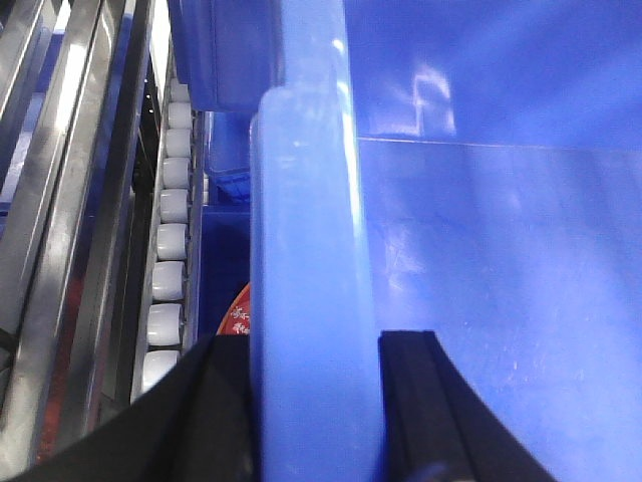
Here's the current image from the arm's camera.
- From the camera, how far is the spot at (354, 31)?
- Somewhere near 24.4 cm.
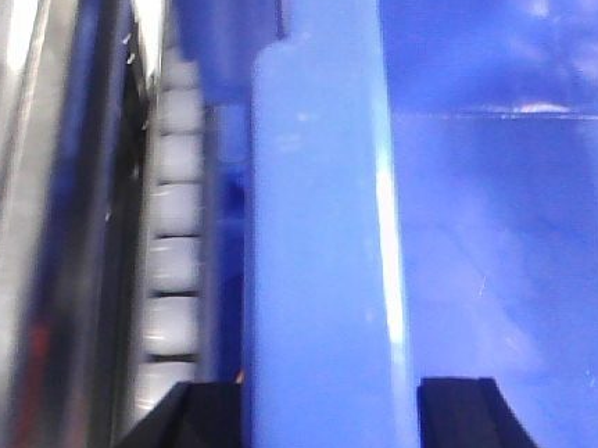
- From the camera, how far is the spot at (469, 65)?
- Somewhere near 28.9 cm.
